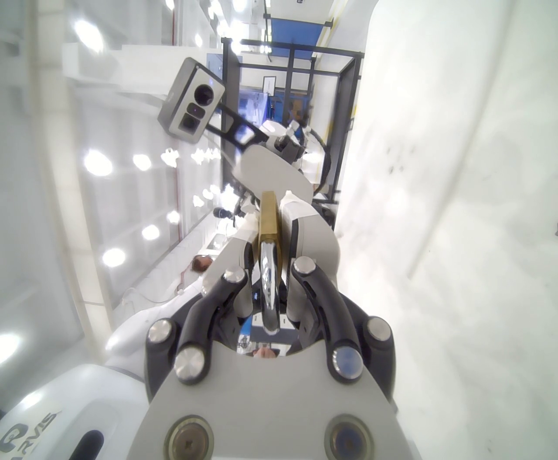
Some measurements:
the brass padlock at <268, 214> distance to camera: 11 centimetres.
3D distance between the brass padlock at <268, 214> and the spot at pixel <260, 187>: 9 centimetres.
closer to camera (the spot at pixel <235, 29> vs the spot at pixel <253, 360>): The spot at pixel <253, 360>.
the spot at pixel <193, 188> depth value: 543 centimetres.
